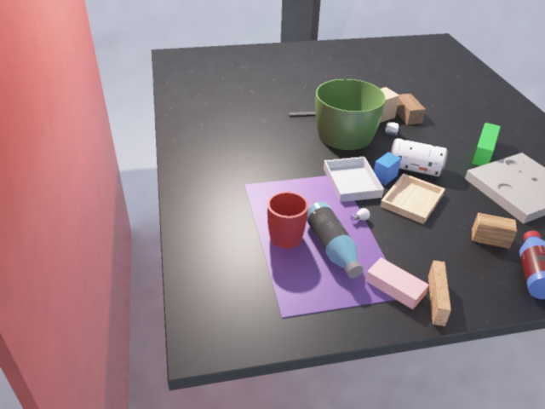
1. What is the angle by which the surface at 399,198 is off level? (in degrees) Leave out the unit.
0
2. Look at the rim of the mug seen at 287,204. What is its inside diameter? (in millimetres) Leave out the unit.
70
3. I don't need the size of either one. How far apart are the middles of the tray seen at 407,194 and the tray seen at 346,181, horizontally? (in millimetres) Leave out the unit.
139
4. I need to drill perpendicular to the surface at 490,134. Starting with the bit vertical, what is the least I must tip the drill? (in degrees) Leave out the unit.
0
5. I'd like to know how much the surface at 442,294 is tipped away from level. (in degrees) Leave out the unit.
1
